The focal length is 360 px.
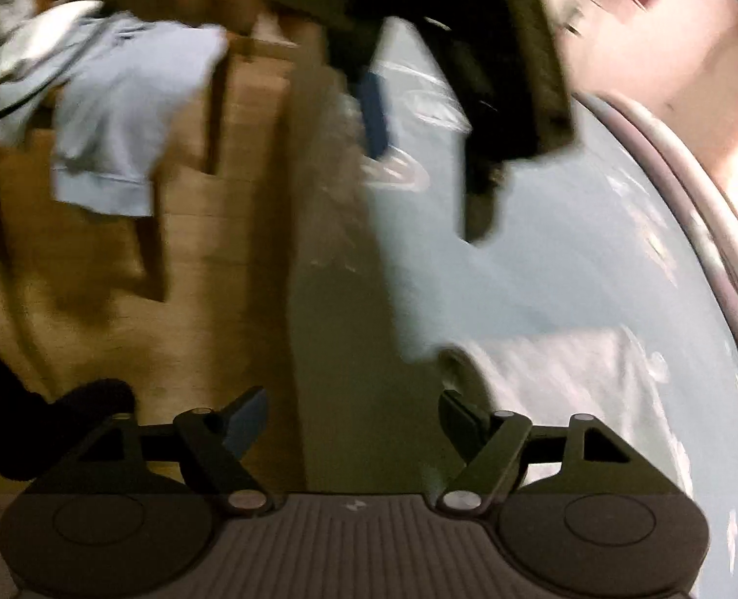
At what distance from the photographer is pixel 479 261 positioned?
24.0cm

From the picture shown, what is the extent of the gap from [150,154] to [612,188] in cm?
63.1

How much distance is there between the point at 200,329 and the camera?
630 millimetres

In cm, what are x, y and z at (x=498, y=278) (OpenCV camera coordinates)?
(8.8, -1.5, 23.5)

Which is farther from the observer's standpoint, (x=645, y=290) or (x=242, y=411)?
(x=645, y=290)

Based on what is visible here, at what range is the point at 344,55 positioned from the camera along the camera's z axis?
16.8 centimetres

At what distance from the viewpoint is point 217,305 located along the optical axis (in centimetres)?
67.0

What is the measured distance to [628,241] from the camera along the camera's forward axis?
15.00 inches

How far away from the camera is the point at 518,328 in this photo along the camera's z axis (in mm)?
218

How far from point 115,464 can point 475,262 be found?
0.230 metres

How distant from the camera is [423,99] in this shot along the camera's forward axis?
35.3 centimetres

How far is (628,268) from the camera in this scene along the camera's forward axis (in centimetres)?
33.6

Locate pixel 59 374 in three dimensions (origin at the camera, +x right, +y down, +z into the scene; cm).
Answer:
(-56.8, 13.3, 47.1)

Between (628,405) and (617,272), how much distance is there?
0.522 ft

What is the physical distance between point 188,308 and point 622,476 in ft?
2.336

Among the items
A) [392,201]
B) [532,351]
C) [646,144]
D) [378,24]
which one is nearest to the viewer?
[378,24]

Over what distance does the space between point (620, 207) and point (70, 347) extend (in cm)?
96.8

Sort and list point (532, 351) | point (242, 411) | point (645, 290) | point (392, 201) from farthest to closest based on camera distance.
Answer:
1. point (645, 290)
2. point (392, 201)
3. point (532, 351)
4. point (242, 411)

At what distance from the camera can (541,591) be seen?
0.108ft

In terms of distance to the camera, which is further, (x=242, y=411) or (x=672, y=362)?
(x=672, y=362)

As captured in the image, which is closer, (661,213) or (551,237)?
(551,237)

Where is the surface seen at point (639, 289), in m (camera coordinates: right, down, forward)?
(0.306, -0.013, 0.325)

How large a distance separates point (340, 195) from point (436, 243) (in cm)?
10.6
